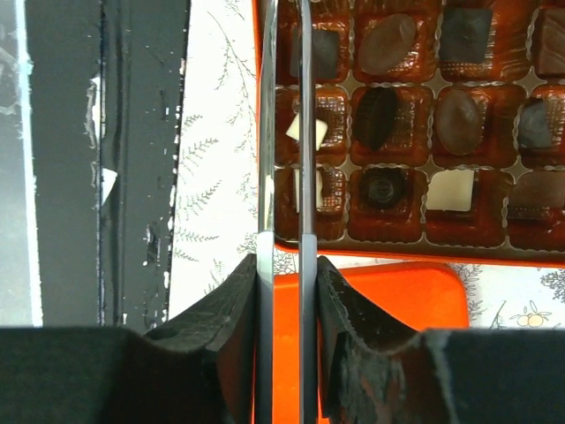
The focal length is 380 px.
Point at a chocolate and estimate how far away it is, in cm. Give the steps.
Pixel: (388, 40)
Endpoints: (372, 29), (403, 59)
Span in pixels = √((403 − 372)² + (59 − 29)²) = 43 px
Physical span ≈ 2.4 cm
Distance from the camera = focal length × physical span / span in pixels = 380 × 2.4 / 43 = 21.2 cm
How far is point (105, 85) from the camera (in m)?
0.272
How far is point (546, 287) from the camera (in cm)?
25.4
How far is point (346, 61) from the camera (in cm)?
21.5
